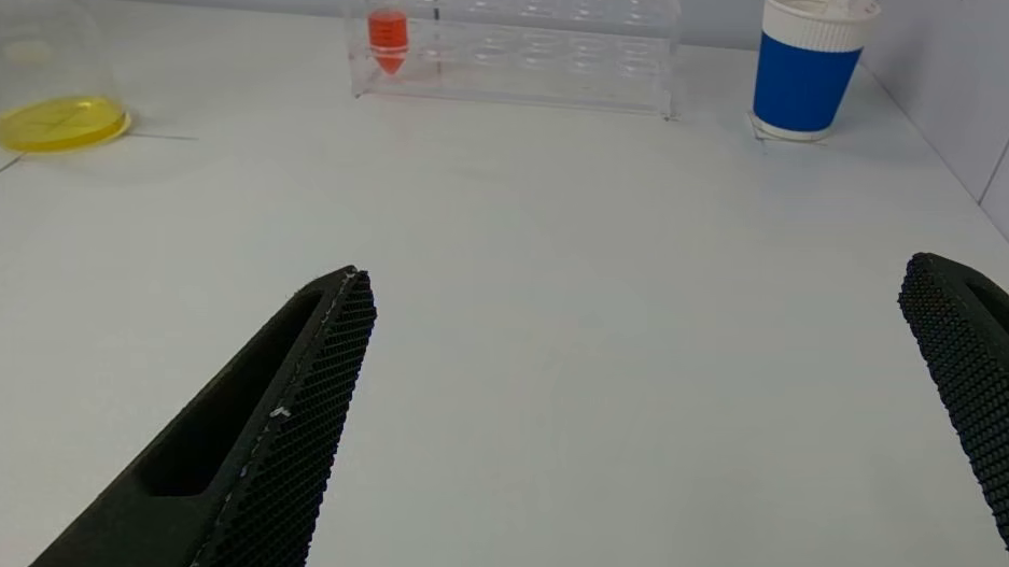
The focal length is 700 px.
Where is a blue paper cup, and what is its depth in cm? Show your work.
Position in the image: (810, 40)
Edge pixels: (759, 57), (853, 67)
Apparent span = sqrt((853 - 759)**2 + (67 - 57)**2) = 95 px
Physical span ~ 6.3 cm
Distance = focal length * physical span / apparent span = 700 * 6.3 / 95 = 46.4 cm
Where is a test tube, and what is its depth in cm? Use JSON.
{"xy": [389, 26], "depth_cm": 49.9}
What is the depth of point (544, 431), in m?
0.278
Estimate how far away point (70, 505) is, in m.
0.237
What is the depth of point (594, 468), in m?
0.267
